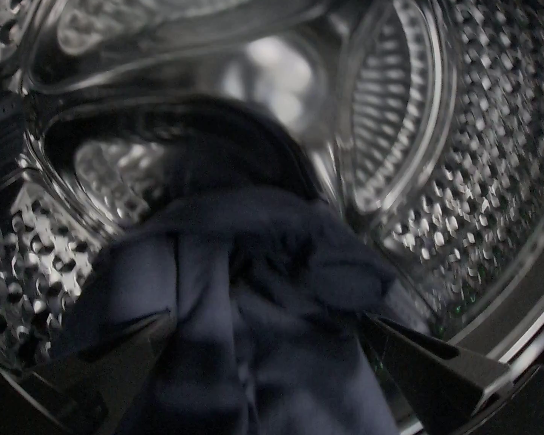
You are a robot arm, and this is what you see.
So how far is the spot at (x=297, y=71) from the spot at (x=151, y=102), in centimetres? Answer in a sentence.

Between the spot at (x=297, y=71) and the spot at (x=151, y=102), the distance is 12 cm.

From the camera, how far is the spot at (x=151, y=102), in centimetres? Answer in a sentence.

In camera coordinates, the spot at (x=151, y=102) has a depth of 13 cm.

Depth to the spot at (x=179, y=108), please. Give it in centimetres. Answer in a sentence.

The camera's distance to the spot at (x=179, y=108) comes out to 13 cm.

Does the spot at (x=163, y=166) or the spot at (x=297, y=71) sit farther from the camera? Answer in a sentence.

Between the spot at (x=163, y=166) and the spot at (x=297, y=71), the one lying at greater depth is the spot at (x=163, y=166).

